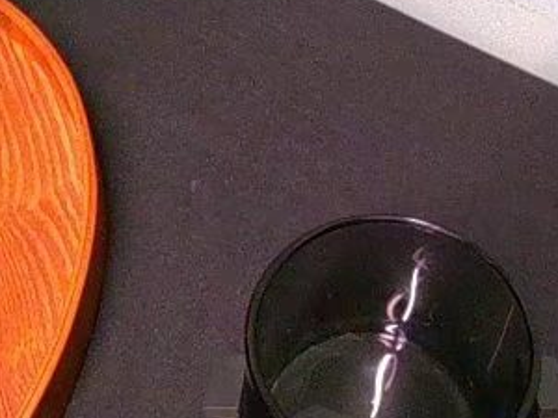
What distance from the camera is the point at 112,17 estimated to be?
1.058ft

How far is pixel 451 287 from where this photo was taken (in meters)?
0.19

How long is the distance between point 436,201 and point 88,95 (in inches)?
5.52

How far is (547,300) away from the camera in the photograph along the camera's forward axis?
23.6cm

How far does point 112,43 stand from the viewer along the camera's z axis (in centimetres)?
31.2

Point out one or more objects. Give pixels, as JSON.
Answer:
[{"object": "glass", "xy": [391, 320]}]

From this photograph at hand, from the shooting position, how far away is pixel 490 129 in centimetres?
28.4

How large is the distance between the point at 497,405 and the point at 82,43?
0.22 meters

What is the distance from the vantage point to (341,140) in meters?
0.28

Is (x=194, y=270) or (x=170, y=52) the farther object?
(x=170, y=52)

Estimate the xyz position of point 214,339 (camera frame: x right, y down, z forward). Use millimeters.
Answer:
(-19, 39, 226)

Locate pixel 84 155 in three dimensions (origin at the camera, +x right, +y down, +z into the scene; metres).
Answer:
(-0.063, -0.018, 0.249)

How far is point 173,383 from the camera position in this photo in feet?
0.71

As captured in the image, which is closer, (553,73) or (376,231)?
(376,231)

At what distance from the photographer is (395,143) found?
0.913 feet

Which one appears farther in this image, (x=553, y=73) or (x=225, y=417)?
(x=553, y=73)

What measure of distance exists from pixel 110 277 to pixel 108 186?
38 millimetres

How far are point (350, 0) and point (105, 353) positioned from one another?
0.20 metres
